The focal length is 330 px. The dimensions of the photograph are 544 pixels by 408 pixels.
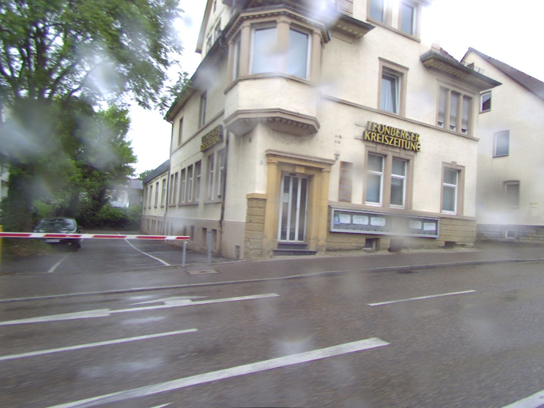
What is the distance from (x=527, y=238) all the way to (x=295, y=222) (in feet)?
51.5

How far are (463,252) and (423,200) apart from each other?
96.6 inches

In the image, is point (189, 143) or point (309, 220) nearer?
point (309, 220)

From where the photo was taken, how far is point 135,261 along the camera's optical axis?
865 centimetres

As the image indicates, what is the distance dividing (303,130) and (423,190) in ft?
20.5

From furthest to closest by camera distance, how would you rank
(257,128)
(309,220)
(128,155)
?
(128,155), (309,220), (257,128)

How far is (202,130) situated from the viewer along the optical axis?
16.1 m

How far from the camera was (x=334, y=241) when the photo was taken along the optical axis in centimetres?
1170

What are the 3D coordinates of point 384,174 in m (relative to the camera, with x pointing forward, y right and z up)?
(12.95, 4.35, 1.09)

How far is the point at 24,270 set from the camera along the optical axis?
302 inches

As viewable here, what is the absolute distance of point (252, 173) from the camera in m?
10.4

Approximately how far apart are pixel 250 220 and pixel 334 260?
2.75 m

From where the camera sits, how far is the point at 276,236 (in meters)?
11.2

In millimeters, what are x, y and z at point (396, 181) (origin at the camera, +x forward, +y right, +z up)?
(13730, 5090, 904)

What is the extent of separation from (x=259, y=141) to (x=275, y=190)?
1.55 m

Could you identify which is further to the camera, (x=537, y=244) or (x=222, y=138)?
(x=537, y=244)

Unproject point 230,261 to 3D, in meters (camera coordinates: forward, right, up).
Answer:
(9.97, -1.24, -1.64)

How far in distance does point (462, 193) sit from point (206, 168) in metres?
11.6

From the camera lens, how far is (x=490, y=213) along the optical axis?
2105 centimetres

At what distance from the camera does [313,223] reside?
11.4 metres

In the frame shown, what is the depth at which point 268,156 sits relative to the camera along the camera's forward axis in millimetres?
10361

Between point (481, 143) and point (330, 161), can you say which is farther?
point (481, 143)

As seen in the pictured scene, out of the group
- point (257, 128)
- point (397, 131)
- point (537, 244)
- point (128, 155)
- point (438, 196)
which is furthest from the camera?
point (128, 155)
